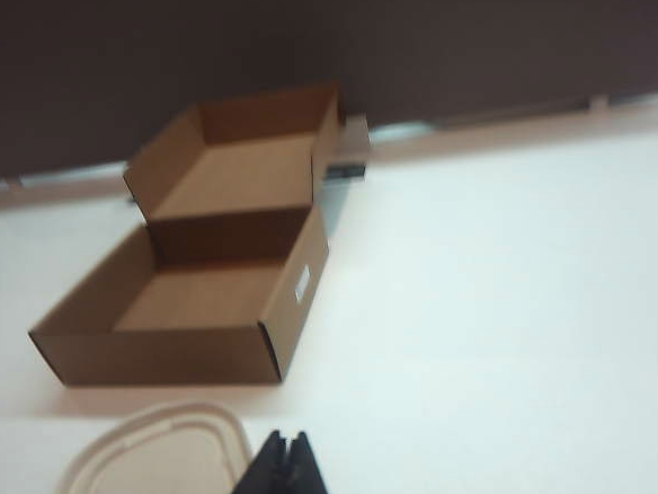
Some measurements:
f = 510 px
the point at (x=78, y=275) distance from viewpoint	63 cm
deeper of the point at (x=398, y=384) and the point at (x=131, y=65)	the point at (x=131, y=65)
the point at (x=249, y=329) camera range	37 cm
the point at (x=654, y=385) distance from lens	33 cm
